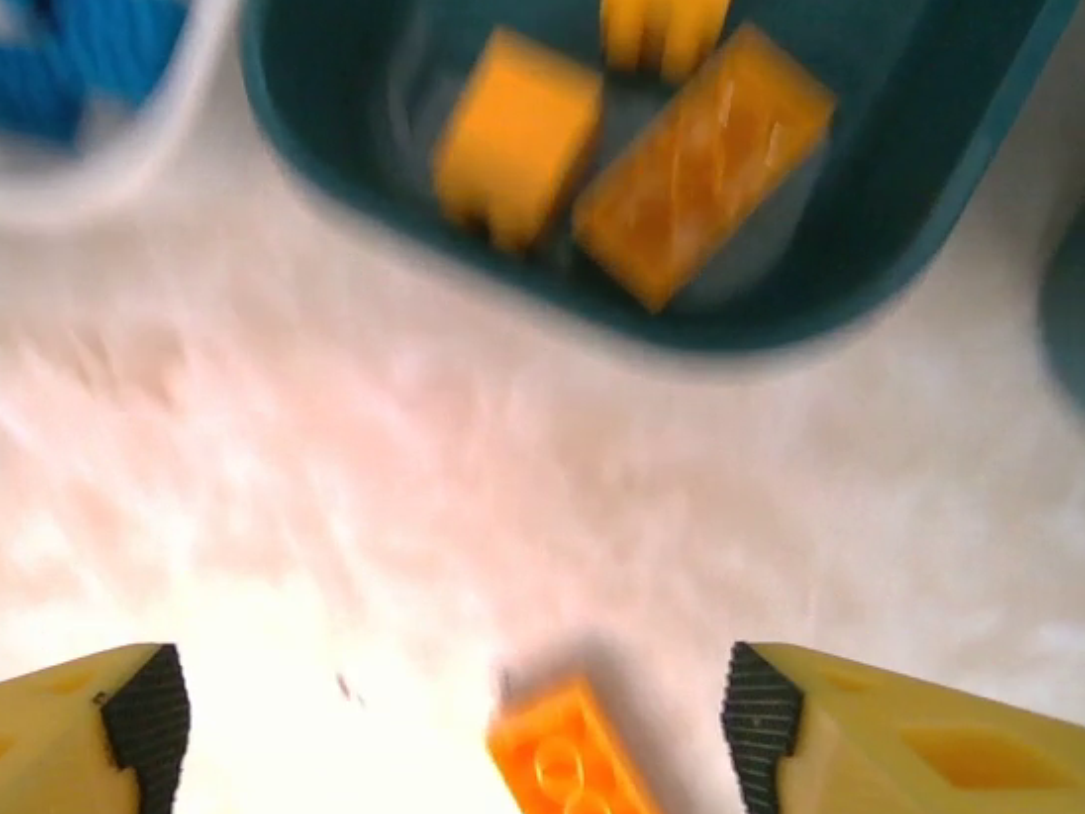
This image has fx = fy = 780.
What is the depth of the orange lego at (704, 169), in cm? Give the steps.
True span ~ 3.5 cm
Edge pixels: (654, 121), (749, 211)
Apparent span = sqrt((749 - 654)**2 + (211 - 121)**2) = 131 px
Distance = focal length * true span / apparent span = 780 * 3.5 / 131 = 20.8 cm
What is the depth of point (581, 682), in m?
0.221
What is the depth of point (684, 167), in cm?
20.5
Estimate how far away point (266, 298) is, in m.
0.252
